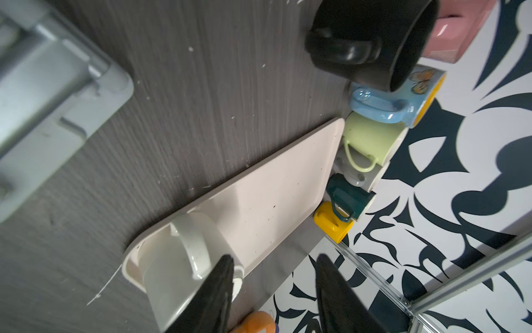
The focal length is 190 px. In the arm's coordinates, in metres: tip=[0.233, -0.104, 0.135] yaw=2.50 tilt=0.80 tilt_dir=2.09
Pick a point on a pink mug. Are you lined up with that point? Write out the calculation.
Pink mug: at (462, 16)
Spot straight below the gripper: (170, 143)
Error right in the picture ≈ 0.312 m
Error up in the picture ≈ 0.071 m
Picture right, in the arm's axes = (cos(yaw), sin(yaw)) = (cos(2.50), sin(2.50)) = (-0.801, 0.598)
Picture up, in the arm's axes = (-sin(yaw), cos(yaw)) = (-0.598, -0.801)
Move = error right × picture right + error up × picture up = 0.312 × (-0.801, 0.598) + 0.071 × (-0.598, -0.801) = (-0.292, 0.130) m
New position = tip + move = (0.233, -0.104) + (-0.292, 0.130) = (-0.059, 0.026) m
Length of the move = √((-0.292)² + 0.130²) = 0.320 m
Lined up (within 0.02 m)? 0.320 ≥ 0.02, so no
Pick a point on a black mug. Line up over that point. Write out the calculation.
Black mug: at (346, 31)
Spot straight below the gripper: (170, 143)
Error right in the picture ≈ 0.178 m
Error up in the picture ≈ 0.063 m
Picture right, in the arm's axes = (cos(yaw), sin(yaw)) = (cos(2.50), sin(2.50)) = (-0.801, 0.598)
Picture up, in the arm's axes = (-sin(yaw), cos(yaw)) = (-0.598, -0.801)
Move = error right × picture right + error up × picture up = 0.178 × (-0.801, 0.598) + 0.063 × (-0.598, -0.801) = (-0.180, 0.056) m
New position = tip + move = (0.233, -0.104) + (-0.180, 0.056) = (0.053, -0.048) m
Length of the move = √((-0.180)² + 0.056²) = 0.189 m
Lined up before the move (within 0.02 m)? 0.189 ≥ 0.02, so no
